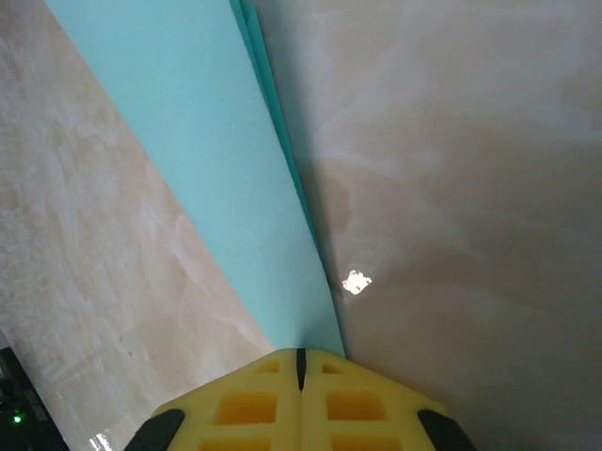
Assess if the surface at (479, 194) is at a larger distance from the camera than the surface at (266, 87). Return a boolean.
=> false
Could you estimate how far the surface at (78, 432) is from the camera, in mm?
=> 272 millimeters.
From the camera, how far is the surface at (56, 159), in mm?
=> Roughly 186 millimeters from the viewpoint.
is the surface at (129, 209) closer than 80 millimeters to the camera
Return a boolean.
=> false
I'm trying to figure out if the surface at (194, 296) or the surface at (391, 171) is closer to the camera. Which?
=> Looks like the surface at (391, 171).
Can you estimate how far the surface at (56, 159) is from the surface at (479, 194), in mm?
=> My estimate is 200 millimeters.
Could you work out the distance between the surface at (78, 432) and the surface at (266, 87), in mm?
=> Approximately 307 millimeters.
